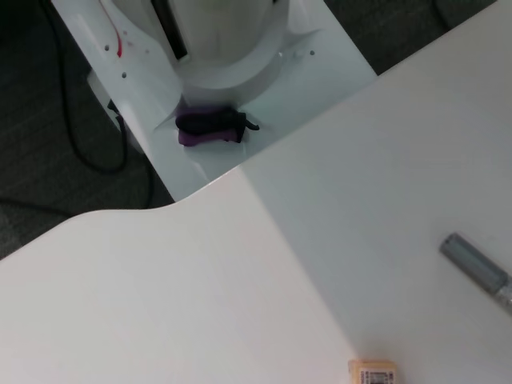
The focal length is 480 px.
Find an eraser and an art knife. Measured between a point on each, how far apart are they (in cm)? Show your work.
Eraser: pixel (372, 372), depth ≈ 23.4 cm
Art knife: pixel (479, 271), depth ≈ 25.2 cm
Difference across the image ≈ 7.5 cm
Depth difference = 25.2 - 23.4 = 1.8 cm
Total distance = sqrt(difference across the image^2 + depth difference^2) = sqrt(7.5^2 + 1.8^2) = 7.7 cm
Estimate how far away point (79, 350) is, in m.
0.253
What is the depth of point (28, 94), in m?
1.102
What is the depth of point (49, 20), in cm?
112.4
